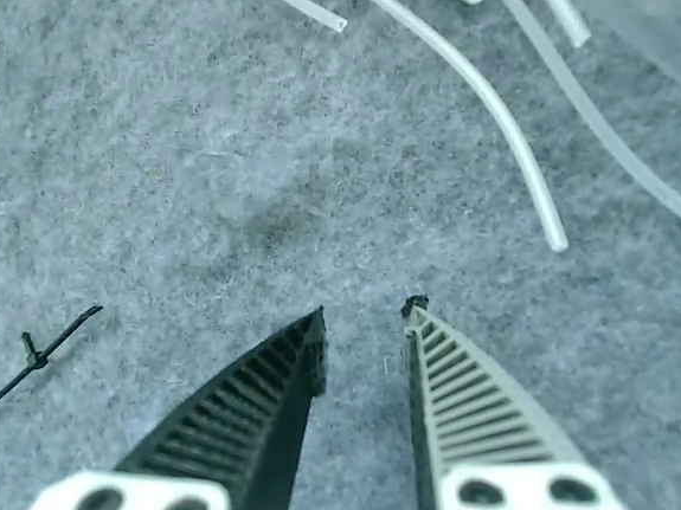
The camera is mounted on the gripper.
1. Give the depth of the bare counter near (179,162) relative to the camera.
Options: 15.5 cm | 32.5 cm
15.5 cm
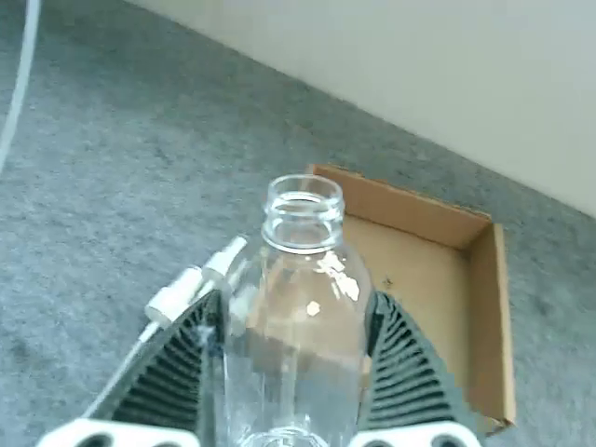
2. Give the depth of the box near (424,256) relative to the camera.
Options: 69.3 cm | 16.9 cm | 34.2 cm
34.2 cm
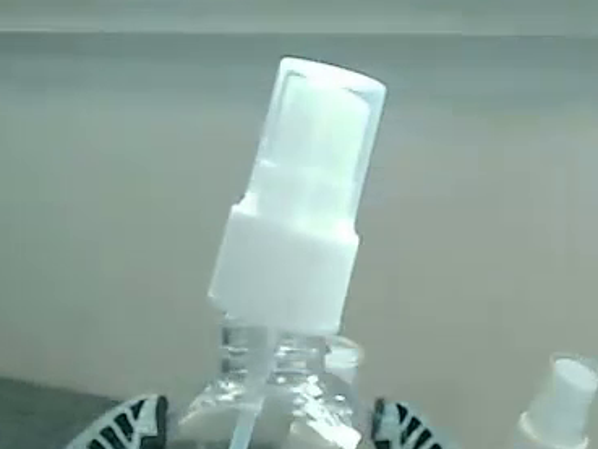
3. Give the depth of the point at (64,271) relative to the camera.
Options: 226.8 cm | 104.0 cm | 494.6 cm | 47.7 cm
47.7 cm
